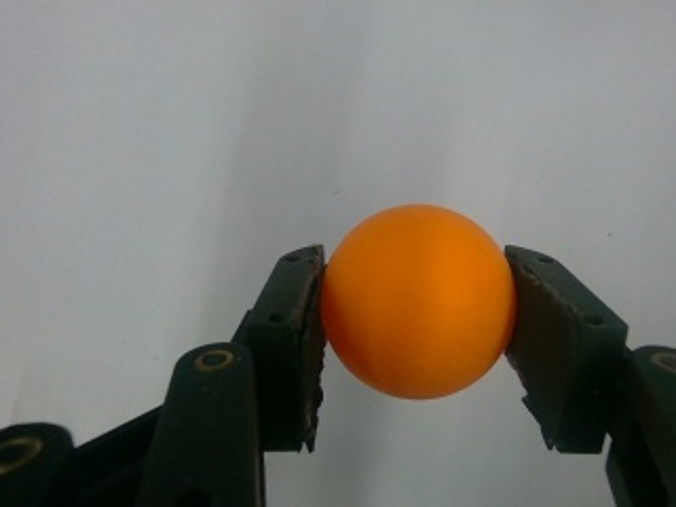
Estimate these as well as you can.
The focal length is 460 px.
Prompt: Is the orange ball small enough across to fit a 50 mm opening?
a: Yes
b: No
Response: a: Yes

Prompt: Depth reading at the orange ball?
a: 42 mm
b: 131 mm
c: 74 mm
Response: c: 74 mm

